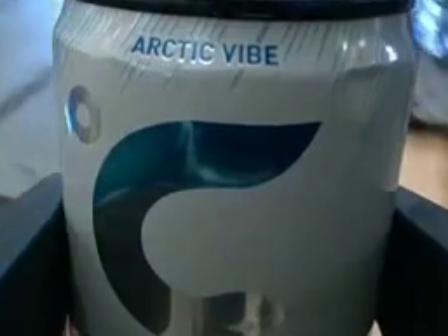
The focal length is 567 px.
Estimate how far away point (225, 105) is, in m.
0.07
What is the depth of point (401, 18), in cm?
7.3
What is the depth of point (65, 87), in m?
0.08
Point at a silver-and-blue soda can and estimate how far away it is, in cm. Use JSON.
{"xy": [234, 189], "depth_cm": 7.0}
